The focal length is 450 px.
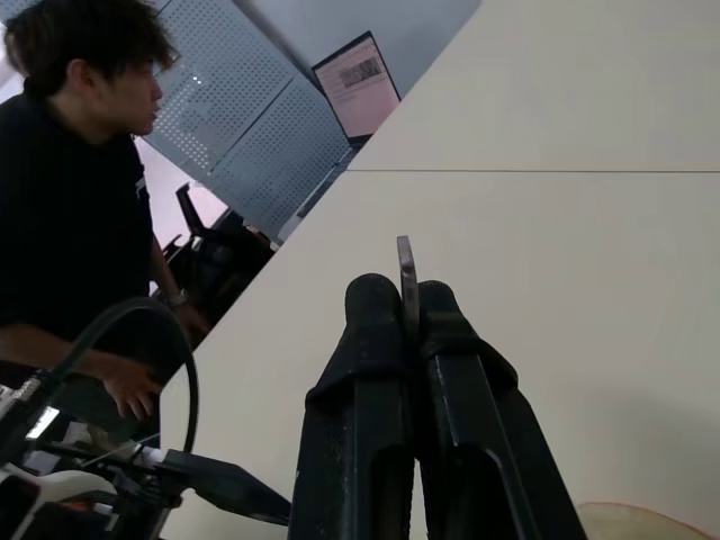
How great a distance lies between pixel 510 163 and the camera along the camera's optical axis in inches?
13.21

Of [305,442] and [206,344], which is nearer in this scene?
[305,442]

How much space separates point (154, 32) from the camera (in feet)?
2.587

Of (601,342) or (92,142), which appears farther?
(92,142)

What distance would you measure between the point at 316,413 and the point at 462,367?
0.023 m

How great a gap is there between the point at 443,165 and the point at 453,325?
35.8cm

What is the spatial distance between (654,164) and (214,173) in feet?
4.316

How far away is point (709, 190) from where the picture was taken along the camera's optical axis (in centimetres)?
20.5

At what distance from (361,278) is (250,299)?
0.512 metres

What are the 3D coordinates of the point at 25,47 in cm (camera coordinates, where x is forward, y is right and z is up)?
(73.4, -56.0, 37.7)

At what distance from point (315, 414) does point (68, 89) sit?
3.077 feet

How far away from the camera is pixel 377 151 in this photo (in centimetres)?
58.8

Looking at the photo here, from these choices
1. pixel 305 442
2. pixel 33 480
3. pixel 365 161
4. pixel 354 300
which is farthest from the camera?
pixel 365 161

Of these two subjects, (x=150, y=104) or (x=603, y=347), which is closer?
(x=603, y=347)

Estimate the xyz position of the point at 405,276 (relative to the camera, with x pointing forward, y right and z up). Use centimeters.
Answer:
(8.6, 1.0, -0.1)

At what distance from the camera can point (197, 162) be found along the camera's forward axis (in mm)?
1356

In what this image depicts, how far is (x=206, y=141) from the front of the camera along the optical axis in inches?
53.09

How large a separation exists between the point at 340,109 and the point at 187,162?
21.17 inches

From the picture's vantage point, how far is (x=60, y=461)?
19.3 centimetres

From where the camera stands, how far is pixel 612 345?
0.624ft

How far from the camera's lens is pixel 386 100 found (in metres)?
0.918

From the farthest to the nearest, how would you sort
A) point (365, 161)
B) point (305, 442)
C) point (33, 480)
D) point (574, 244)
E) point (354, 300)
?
1. point (365, 161)
2. point (574, 244)
3. point (33, 480)
4. point (354, 300)
5. point (305, 442)

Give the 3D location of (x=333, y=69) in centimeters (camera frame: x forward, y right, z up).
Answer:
(102.1, -5.2, 46.9)
